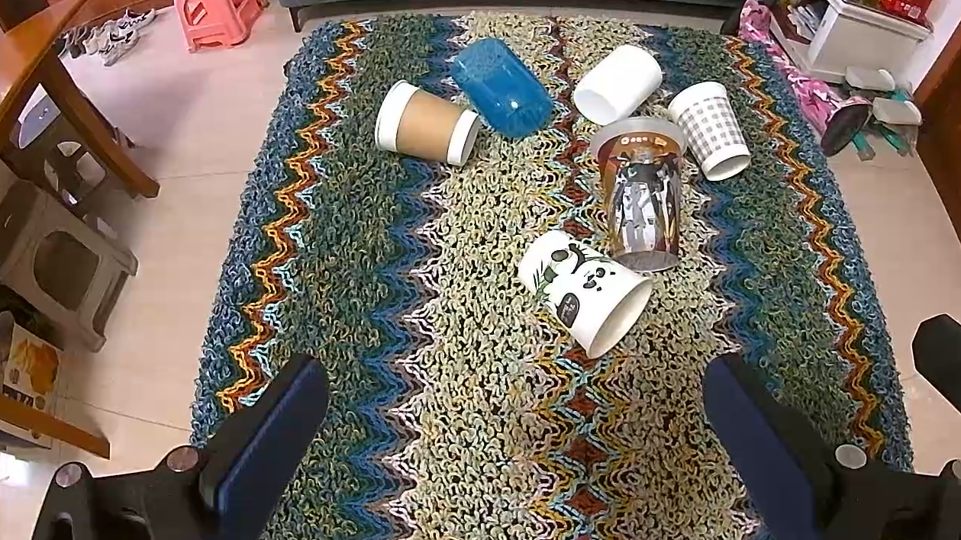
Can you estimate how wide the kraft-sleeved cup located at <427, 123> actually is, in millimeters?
About 59 millimeters across.

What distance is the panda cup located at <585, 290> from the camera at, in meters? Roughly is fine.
0.31 meters or so.

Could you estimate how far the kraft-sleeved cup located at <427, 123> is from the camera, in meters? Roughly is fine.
Roughly 0.41 meters.

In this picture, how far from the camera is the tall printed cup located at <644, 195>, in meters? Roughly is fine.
Maybe 0.36 meters.

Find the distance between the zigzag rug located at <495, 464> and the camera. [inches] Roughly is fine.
I'd estimate 12 inches.

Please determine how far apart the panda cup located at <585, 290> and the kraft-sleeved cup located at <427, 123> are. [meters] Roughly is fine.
Close to 0.21 meters.

